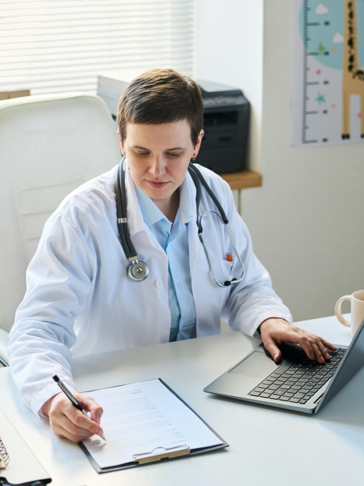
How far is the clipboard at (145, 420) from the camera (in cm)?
221.5
